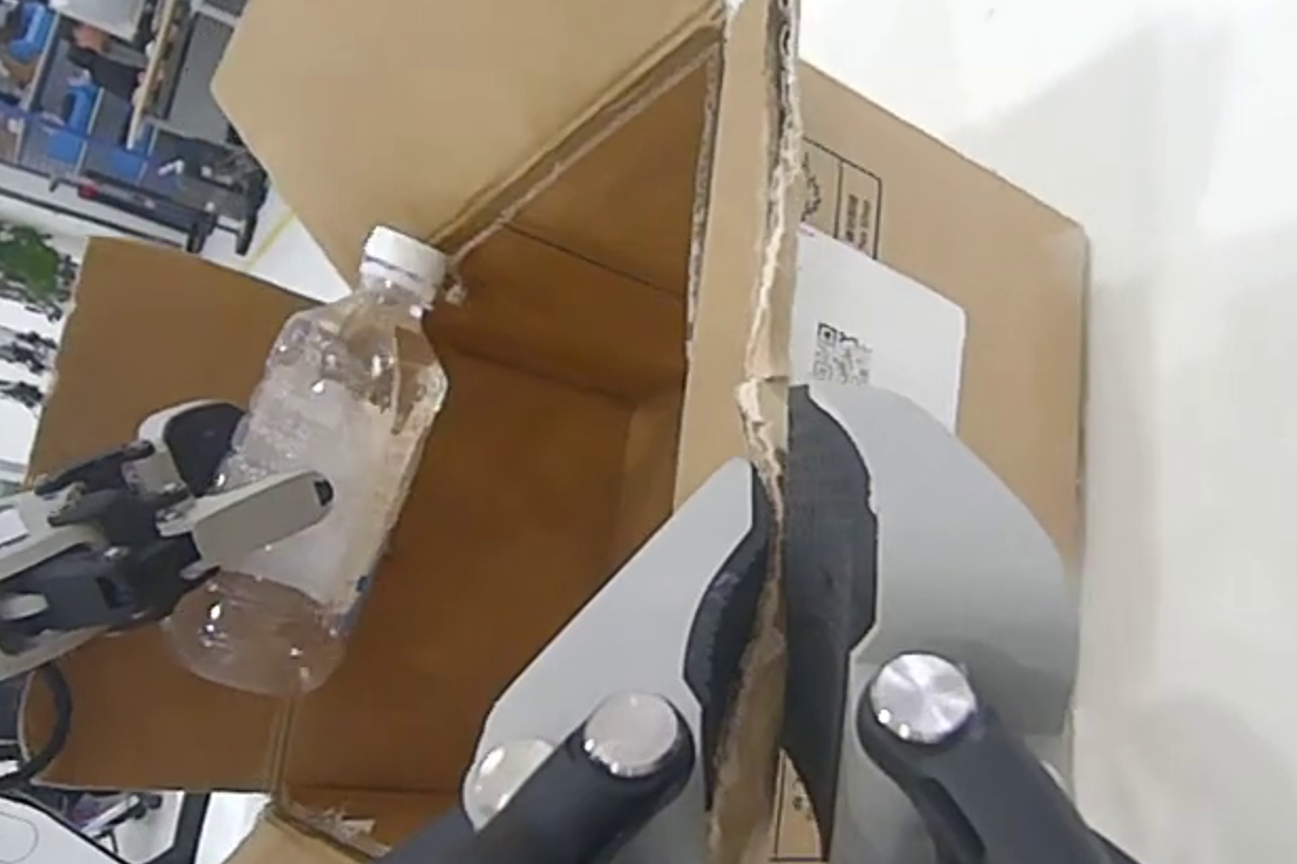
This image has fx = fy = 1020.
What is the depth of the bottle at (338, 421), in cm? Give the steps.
Real span ≈ 17.9 cm
Opposite edges: (233, 685), (411, 240)
Apparent span = √((411 - 233)² + (685 - 240)²) = 479 px
Depth = focal length × real span / apparent span = 1020 × 17.9 / 479 = 38.1 cm
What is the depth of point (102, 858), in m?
1.976
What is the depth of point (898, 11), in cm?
47.0
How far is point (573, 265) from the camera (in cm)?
40.1
